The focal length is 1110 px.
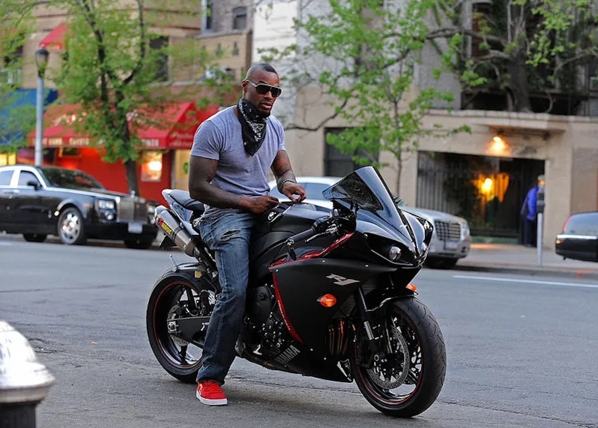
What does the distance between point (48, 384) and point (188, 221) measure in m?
3.55

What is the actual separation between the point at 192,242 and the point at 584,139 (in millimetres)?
23053

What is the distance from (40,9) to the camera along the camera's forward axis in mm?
37969

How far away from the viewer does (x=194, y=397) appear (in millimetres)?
6617

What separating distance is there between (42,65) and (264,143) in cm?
2384

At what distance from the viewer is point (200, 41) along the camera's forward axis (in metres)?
34.3

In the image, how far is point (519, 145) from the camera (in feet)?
93.7

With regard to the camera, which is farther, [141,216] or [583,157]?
[583,157]

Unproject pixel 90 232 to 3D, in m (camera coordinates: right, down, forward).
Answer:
(-4.36, 0.38, 23.27)

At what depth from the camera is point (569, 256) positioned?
18578 millimetres

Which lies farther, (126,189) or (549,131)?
(126,189)

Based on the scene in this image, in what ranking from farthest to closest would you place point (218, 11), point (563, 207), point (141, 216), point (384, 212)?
point (218, 11) → point (563, 207) → point (141, 216) → point (384, 212)

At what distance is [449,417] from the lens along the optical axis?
6258mm

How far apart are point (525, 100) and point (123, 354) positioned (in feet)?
72.1

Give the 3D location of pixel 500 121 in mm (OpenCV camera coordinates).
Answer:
(5072, -2328, 27938)

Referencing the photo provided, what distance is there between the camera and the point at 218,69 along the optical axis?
30422 mm

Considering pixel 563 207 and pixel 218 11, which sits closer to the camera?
pixel 563 207

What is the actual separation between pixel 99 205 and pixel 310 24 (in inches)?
263

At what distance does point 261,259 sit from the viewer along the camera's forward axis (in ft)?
20.9

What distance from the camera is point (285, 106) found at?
1249 inches

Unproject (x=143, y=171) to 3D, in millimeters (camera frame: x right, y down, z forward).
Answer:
(-5131, -1403, 36750)

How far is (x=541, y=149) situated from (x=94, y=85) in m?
11.7

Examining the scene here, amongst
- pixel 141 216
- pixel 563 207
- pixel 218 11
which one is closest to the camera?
pixel 141 216
